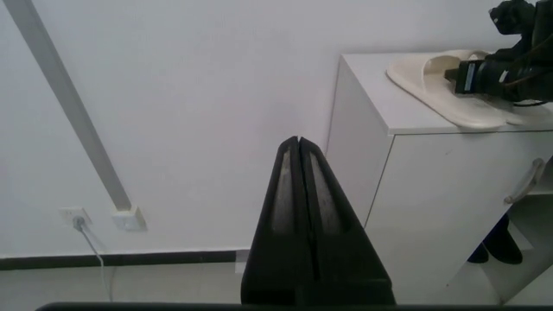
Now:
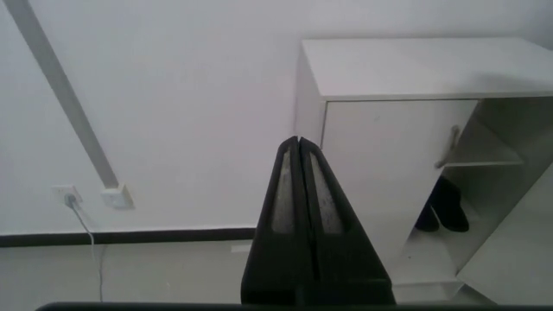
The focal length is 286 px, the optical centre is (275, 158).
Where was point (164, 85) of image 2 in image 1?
[185, 102]
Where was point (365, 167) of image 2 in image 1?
[425, 204]
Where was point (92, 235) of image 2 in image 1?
[100, 257]
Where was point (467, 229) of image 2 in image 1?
[520, 261]
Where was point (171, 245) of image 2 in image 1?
[185, 268]
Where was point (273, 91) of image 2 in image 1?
[305, 108]
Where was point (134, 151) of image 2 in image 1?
[149, 172]
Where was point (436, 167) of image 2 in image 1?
[506, 202]
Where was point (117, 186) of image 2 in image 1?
[129, 208]
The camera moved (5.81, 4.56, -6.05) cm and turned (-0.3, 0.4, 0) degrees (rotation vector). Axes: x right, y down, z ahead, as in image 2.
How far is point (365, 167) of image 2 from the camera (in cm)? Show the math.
Same point in image 1: (425, 204)
Lens distortion: small
Without the rotation = (425, 204) rotated by (0.3, -0.4, 0) degrees = (422, 202)
Disparity in x = 422 - 365 = 57 px
Pixels from centre = 422 - 275 = 147 px
Depth = (focal length × move right - pixels from centre × move ahead) / disparity = (286 × 5.81 - 147 × (-6.05)) / 57 = (1661.66 - (-889.35)) / 57 = 2551.01 / 57 = 44.8 cm
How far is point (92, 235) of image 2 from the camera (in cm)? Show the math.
Same point in image 1: (100, 257)
Lens distortion: small
Without the rotation = (100, 257) rotated by (0.3, -0.4, 0) degrees = (98, 256)
Disparity in y = 256 - 235 = 21 px
Pixels from centre = 256 - 158 = 98 px
Depth = (focal length × move down - pixels from centre × move ahead) / disparity = (286 × 4.56 - 98 × (-6.05)) / 21 = (1304.16 - (-592.9)) / 21 = 1897.06 / 21 = 90.3 cm
